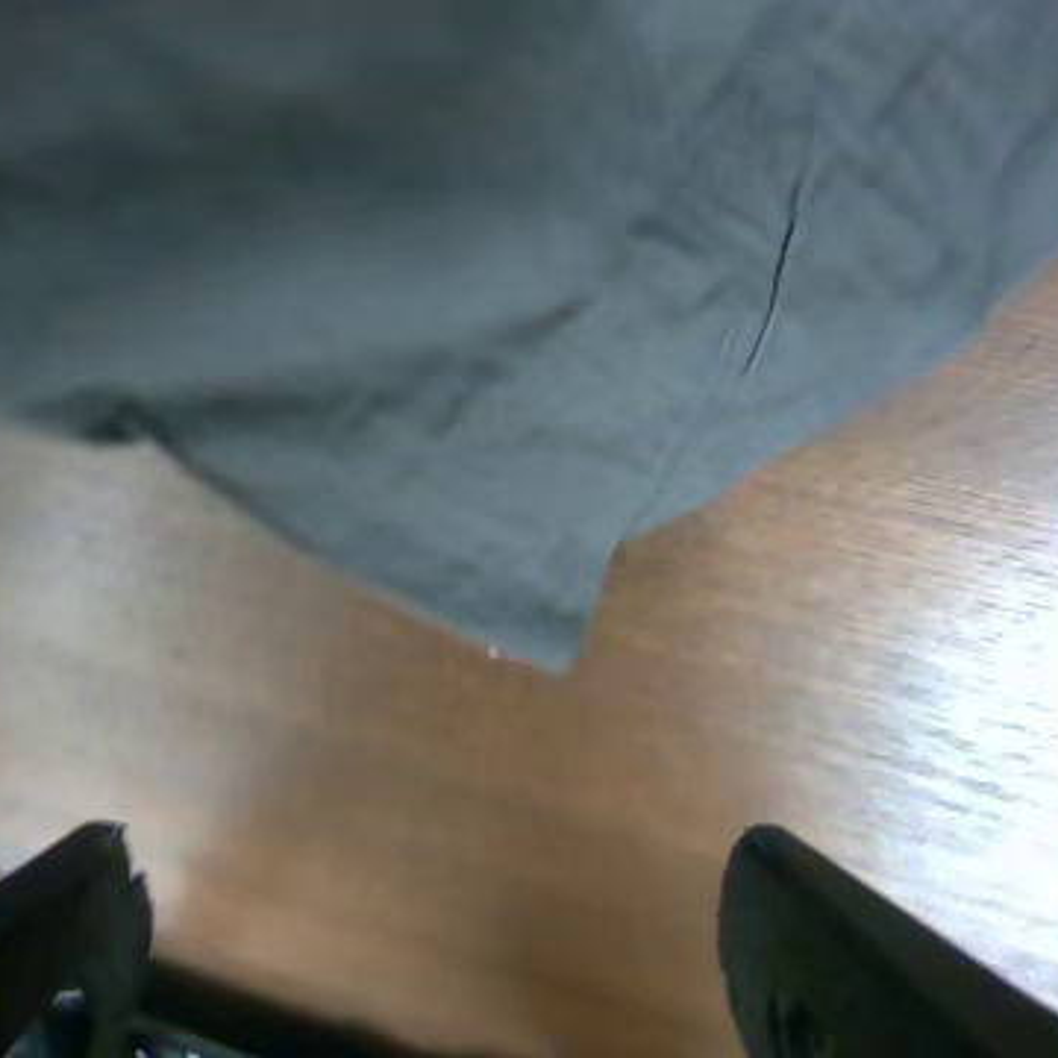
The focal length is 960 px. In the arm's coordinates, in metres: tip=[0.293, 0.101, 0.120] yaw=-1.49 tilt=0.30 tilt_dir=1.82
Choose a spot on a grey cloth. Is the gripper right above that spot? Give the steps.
Grey cloth: at (480, 260)
Where the gripper would land: (614, 418)
Offset right in the image ≈ -0.032 m
Offset up in the image ≈ 0.032 m
Image right, in the arm's axes = (cos(yaw), sin(yaw)) = (cos(-1.49), sin(-1.49)) = (0.081, -0.997)
Image up, in the arm's axes = (-sin(yaw), cos(yaw)) = (0.997, 0.081)
Move = offset right × image right + offset up × image up = -0.032 × (0.081, -0.997) + 0.032 × (0.997, 0.081) = (0.029, 0.034) m
New position = tip + move = (0.293, 0.101) + (0.029, 0.034) = (0.322, 0.135) m
Distance to move = √(0.029² + 0.034²) = 0.045 m
Lined up (within 0.02 m)? 0.045 ≥ 0.02, so no
